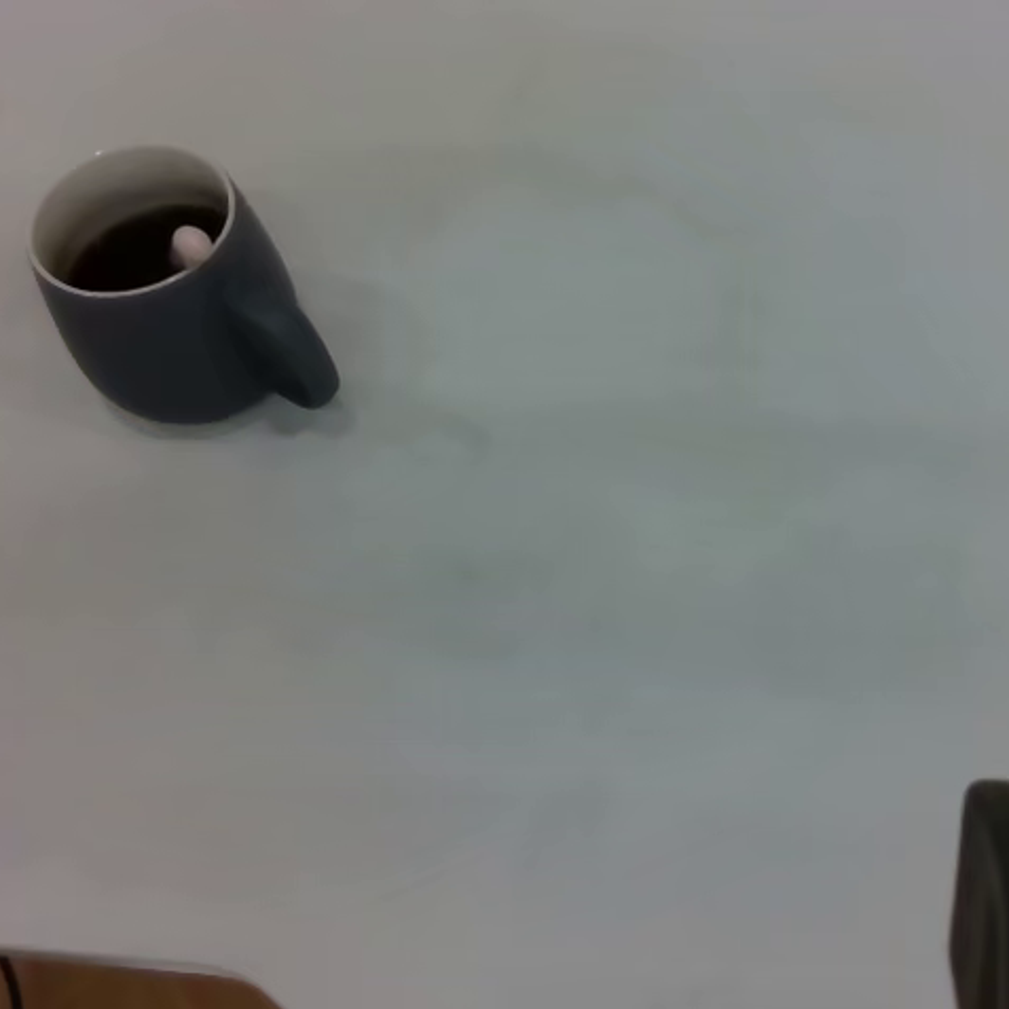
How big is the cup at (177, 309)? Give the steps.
Actual size ≈ 11.7 cm
Edges: (99, 153), (230, 414)
Size in the image = sqrt((230 - 99)^2 + (414 - 153)^2) = 292 px
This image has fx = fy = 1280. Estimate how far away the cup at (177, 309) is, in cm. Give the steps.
Distance = focal length * actual size / size in the image = 1280 * 11.7 / 292 = 51.3 cm
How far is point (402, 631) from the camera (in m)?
0.52
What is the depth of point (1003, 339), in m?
0.59
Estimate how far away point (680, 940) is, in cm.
45.7
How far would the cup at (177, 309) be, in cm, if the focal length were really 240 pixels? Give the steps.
Distance = focal length * actual size / size in the image = 240 * 11.7 / 292 = 9.6 cm
